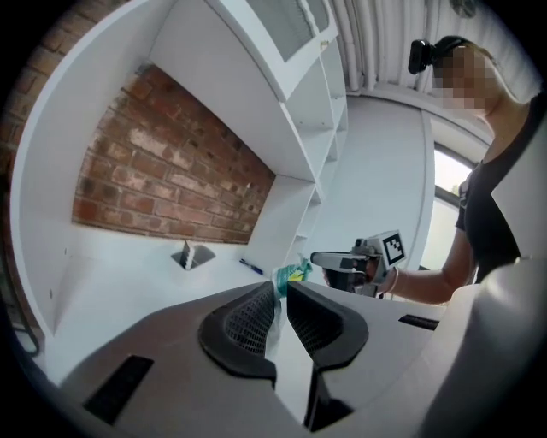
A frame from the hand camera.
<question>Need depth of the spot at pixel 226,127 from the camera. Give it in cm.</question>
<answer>Approximately 43.8 cm.</answer>
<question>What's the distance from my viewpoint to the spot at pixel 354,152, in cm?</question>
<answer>Roughly 96.0 cm from the viewpoint.</answer>
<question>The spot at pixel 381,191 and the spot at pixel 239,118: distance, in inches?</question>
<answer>Close to 40.8 in.</answer>
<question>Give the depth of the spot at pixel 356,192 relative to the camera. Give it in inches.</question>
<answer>35.3 in.</answer>
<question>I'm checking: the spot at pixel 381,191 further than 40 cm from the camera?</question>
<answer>Yep.</answer>
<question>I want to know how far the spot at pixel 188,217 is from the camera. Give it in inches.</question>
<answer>Looks like 17.7 in.</answer>
